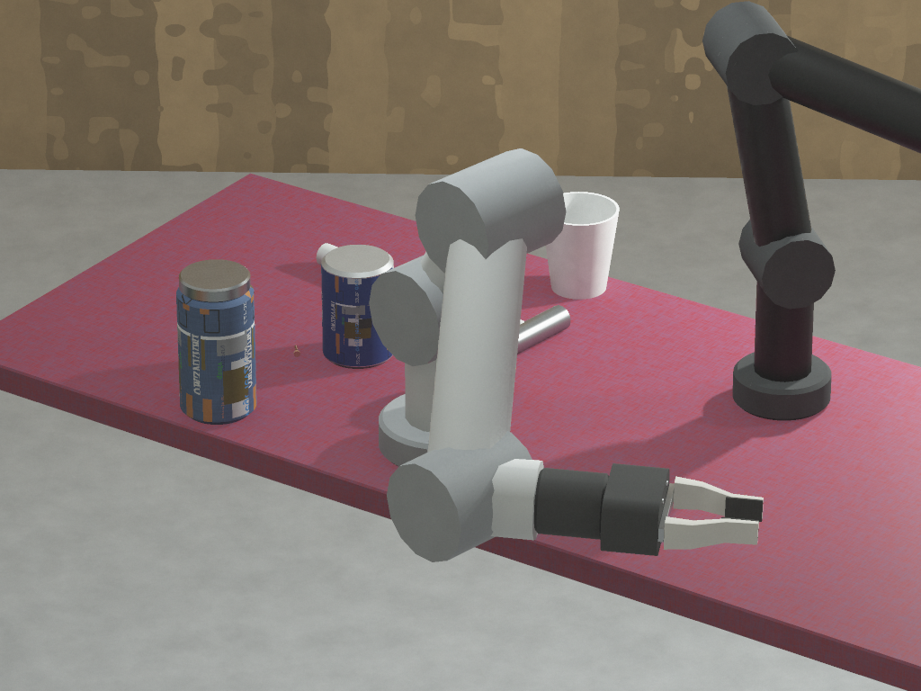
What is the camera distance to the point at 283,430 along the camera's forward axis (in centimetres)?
432.5

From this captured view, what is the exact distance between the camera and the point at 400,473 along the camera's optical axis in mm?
4005

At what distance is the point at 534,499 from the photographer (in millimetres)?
3995

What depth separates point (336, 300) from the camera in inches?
173.66

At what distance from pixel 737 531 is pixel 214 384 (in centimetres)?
61.5

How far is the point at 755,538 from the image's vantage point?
397.6 cm

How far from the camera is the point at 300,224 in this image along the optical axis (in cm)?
475.1

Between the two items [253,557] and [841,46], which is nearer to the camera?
[253,557]

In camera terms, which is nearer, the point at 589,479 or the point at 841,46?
the point at 589,479

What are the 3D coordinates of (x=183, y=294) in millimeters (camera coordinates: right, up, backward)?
(-274, 50, -4289)

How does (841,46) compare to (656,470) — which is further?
(841,46)

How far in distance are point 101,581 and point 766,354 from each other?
5.419 ft

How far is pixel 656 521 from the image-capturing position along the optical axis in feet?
12.999

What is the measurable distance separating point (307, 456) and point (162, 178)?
8.730 ft

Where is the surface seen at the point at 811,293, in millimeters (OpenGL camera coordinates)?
(348, 51, -4288)

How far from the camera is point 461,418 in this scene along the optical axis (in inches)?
158.25

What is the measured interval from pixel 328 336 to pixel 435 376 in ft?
1.275

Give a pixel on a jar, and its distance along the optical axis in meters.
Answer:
(216, 342), 4.287 meters
